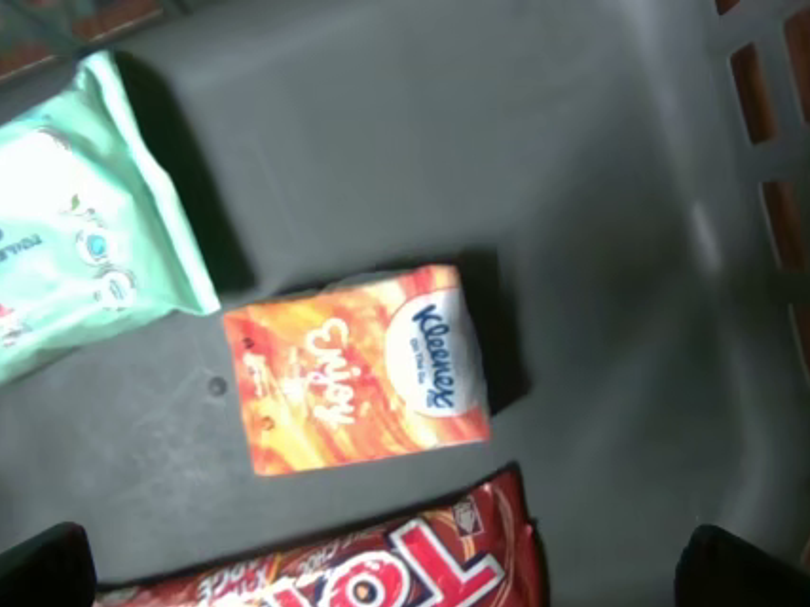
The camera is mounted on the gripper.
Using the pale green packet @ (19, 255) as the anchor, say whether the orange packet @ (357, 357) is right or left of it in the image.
right
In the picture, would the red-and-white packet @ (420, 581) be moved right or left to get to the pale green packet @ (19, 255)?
left
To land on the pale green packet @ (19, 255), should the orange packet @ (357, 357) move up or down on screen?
up
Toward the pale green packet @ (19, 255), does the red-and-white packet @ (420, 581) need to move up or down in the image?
up
